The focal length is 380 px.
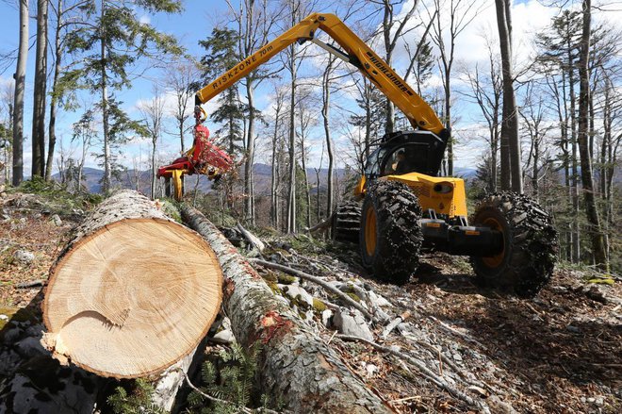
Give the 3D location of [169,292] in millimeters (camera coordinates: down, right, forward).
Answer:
(480, -794, 2104)

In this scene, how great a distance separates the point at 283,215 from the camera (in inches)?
1996

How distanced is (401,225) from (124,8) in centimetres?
1544

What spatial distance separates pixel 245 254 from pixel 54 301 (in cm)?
325

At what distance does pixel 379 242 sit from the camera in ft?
16.8

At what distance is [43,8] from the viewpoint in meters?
13.2

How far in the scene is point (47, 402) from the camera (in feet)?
6.96

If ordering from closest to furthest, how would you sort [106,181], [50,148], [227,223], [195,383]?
[195,383] → [227,223] → [50,148] → [106,181]

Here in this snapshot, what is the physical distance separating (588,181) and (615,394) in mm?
10560

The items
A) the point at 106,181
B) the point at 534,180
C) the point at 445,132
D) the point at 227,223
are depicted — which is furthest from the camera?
the point at 534,180

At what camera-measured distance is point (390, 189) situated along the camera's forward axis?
5.26m

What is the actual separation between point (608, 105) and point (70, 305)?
1081cm

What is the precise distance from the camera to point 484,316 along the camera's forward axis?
175 inches

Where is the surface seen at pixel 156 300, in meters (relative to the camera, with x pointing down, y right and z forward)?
(0.52, -0.85, 2.08)

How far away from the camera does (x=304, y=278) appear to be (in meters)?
4.57

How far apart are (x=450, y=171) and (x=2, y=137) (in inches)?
882

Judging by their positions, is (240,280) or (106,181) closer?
(240,280)

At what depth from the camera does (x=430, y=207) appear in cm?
604

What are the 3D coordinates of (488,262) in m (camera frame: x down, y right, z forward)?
(0.84, 2.69, 5.68)

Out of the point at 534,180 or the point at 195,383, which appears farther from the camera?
the point at 534,180

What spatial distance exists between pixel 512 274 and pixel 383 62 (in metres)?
4.14

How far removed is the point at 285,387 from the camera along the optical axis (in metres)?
1.88

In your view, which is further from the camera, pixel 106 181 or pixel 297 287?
pixel 106 181
